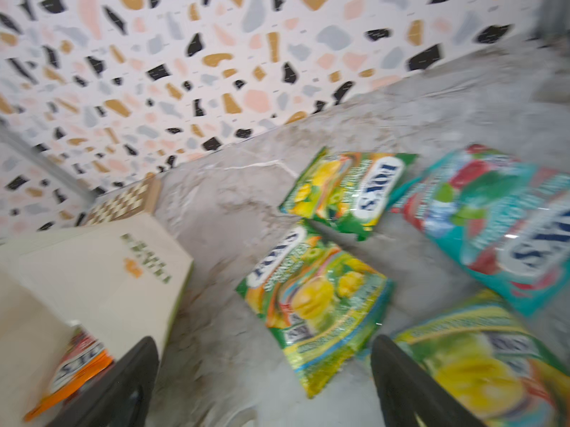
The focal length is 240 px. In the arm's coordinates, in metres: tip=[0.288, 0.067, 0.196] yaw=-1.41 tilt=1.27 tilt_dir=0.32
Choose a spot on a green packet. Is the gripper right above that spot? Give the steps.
Green packet: pixel (342, 189)
Spot straight below the gripper: (354, 410)
Error right in the picture ≈ 0.044 m (measured parallel to the ground, though from here the point appears left of the landing spot)
Error up in the picture ≈ 0.208 m
Picture right, in the arm's axes = (cos(yaw), sin(yaw)) = (cos(-1.41), sin(-1.41)) = (0.160, -0.987)
Picture up, in the arm's axes = (-sin(yaw), cos(yaw)) = (0.987, 0.160)
Move = error right * picture right + error up * picture up = 0.044 * (0.160, -0.987) + 0.208 * (0.987, 0.160) = (0.212, -0.010) m
Goal = tip + move = (0.288, 0.067) + (0.212, -0.010) = (0.500, 0.057) m
Length of the move = sqrt(0.212^2 + (-0.010)^2) = 0.212 m
Lined up (within 0.02 m)? 0.212 >= 0.02, so no
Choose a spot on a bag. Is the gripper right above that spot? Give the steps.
Bag: pixel (516, 218)
Spot straight below the gripper: (354, 410)
Error right in the picture ≈ 0.172 m
Error up in the picture ≈ 0.112 m
Picture right, in the arm's axes = (cos(yaw), sin(yaw)) = (cos(-1.41), sin(-1.41)) = (0.160, -0.987)
Picture up, in the arm's axes = (-sin(yaw), cos(yaw)) = (0.987, 0.160)
Move = error right * picture right + error up * picture up = 0.172 * (0.160, -0.987) + 0.112 * (0.987, 0.160) = (0.138, -0.152) m
Goal = tip + move = (0.288, 0.067) + (0.138, -0.152) = (0.426, -0.085) m
Length of the move = sqrt(0.138^2 + (-0.152)^2) = 0.205 m
Lined up (within 0.02 m)? 0.205 >= 0.02, so no
